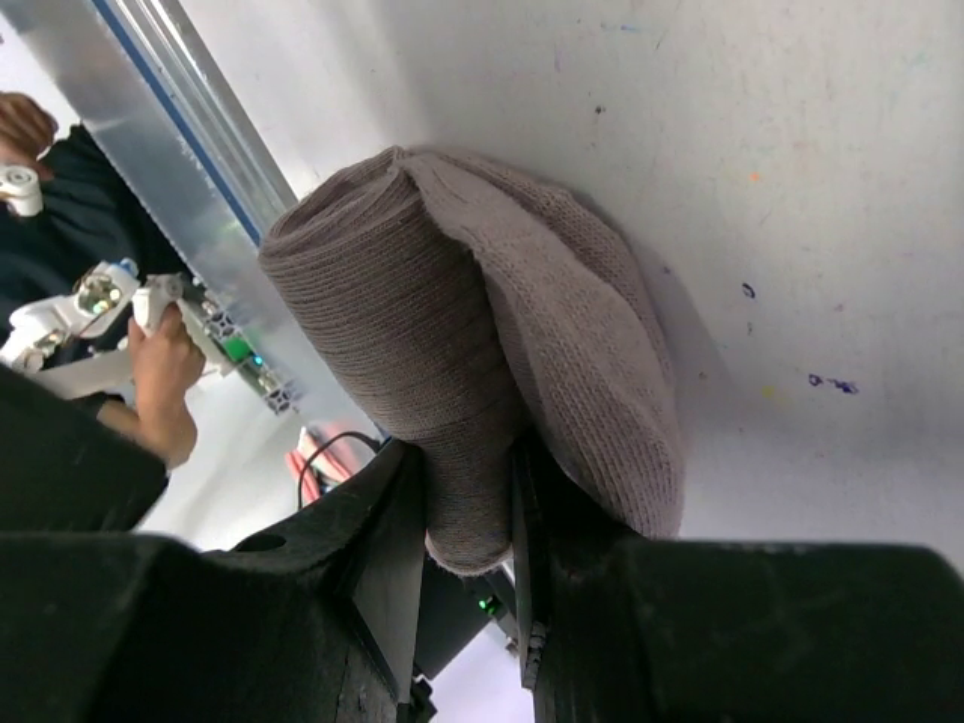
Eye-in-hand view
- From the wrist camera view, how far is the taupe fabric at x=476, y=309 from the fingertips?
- 45 millimetres.
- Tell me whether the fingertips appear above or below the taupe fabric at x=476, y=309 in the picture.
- Below.
